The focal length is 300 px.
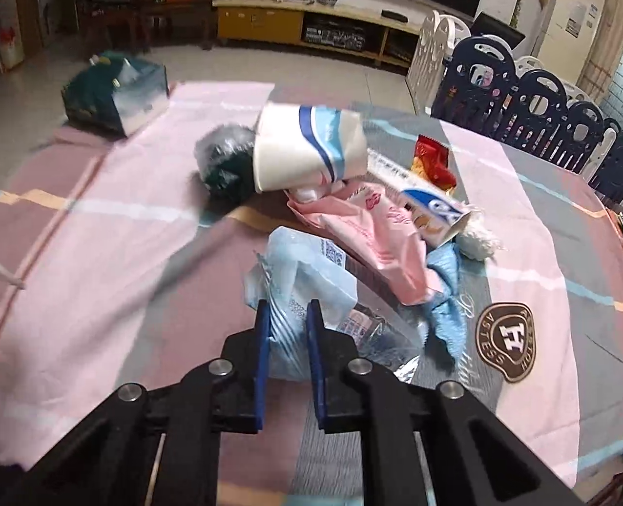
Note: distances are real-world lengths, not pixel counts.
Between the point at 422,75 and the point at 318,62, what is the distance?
0.750 metres

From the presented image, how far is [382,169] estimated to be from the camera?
0.235 meters

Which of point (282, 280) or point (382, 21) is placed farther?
point (382, 21)

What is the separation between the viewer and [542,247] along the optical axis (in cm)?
29.5

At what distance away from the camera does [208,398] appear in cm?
6.4

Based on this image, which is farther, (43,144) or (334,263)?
(43,144)

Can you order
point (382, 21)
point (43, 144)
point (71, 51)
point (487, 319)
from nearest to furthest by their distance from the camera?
point (487, 319) → point (43, 144) → point (382, 21) → point (71, 51)

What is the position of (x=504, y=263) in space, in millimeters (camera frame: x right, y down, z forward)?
(203, 14, 269)

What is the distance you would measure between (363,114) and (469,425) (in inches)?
16.21

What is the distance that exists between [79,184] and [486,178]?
504 millimetres

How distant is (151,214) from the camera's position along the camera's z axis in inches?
9.32

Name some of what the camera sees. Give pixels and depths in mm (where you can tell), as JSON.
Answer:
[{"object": "striped cloth", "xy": [110, 220], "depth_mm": 226}, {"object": "dark crumpled bag", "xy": [224, 161], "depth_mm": 222}, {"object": "pink plastic bag", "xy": [373, 230], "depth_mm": 197}, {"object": "white-and-blue carton", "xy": [434, 210]}, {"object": "dark green paper bag", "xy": [114, 98], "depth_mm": 255}, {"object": "crinkled blue-and-clear wrapper", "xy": [300, 278]}]

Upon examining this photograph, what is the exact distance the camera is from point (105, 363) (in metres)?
0.158

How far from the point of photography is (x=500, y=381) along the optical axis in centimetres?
19.3

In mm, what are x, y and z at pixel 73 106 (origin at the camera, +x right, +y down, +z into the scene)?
(-328, -199, 282)

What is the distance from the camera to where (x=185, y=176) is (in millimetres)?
270

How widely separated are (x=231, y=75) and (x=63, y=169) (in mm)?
1596

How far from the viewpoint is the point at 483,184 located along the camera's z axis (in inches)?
13.68
